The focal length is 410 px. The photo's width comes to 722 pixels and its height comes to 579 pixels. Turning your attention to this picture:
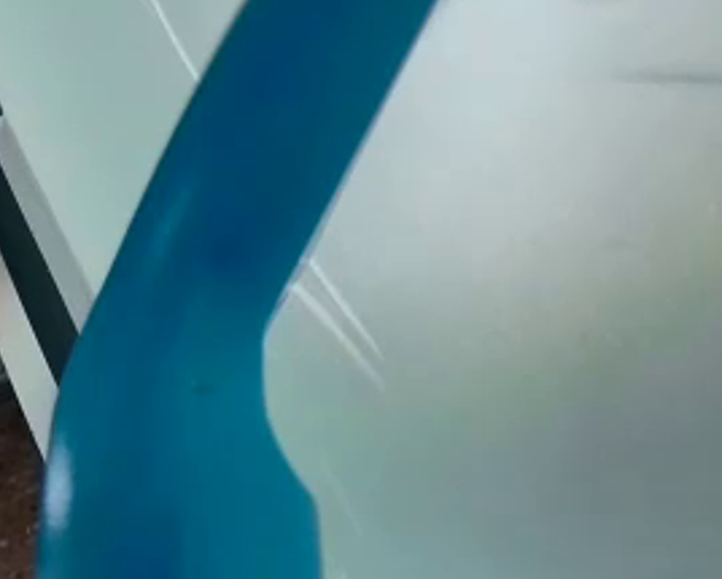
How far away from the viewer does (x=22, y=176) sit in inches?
24.82

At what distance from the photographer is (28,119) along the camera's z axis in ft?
2.013

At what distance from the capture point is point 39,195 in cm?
61.7

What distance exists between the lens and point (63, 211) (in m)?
0.588

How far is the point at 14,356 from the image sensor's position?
3.858 ft

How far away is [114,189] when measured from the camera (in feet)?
1.635

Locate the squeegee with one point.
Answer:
(173, 461)

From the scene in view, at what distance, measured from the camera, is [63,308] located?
1.749 feet
